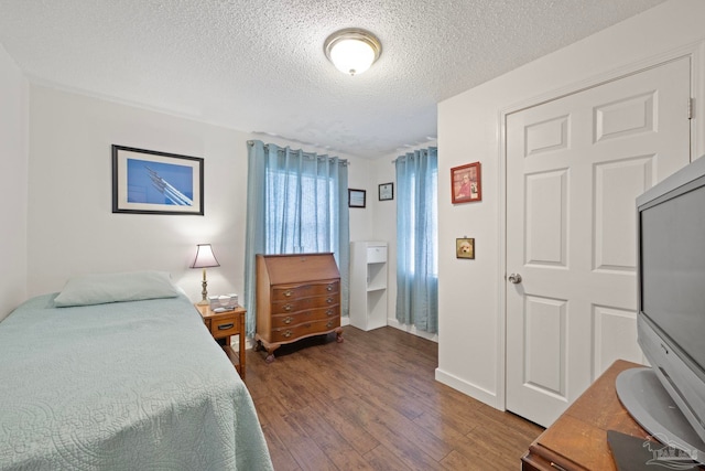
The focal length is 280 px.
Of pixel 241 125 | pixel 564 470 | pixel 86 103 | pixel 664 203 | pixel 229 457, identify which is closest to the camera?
pixel 564 470

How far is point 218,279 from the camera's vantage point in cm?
293

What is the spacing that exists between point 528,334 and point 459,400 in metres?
0.72

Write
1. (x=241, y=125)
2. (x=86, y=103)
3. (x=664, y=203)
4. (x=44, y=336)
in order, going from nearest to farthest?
(x=664, y=203)
(x=44, y=336)
(x=86, y=103)
(x=241, y=125)

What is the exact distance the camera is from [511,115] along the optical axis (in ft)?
6.40

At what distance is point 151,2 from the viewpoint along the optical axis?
4.57 ft

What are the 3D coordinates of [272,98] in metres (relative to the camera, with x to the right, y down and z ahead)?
(-0.66, -1.14, 2.35)

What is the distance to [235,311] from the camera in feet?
8.20

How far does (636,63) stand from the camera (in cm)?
145

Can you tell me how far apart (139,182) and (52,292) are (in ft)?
3.46

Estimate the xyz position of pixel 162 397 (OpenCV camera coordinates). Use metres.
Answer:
(-0.60, 0.51, 0.89)

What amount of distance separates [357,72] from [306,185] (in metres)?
1.80

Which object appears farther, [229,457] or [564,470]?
[229,457]

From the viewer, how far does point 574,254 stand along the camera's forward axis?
1675mm

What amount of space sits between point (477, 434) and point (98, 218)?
10.7ft

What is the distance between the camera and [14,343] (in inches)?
48.5

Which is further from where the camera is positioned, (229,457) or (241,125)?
(241,125)

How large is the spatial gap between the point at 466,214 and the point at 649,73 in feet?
3.91

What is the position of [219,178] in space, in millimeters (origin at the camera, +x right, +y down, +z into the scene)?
(-1378, -595, 2939)

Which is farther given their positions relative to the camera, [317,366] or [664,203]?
[317,366]

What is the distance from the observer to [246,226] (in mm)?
3096

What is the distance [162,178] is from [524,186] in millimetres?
2999

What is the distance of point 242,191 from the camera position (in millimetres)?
3080
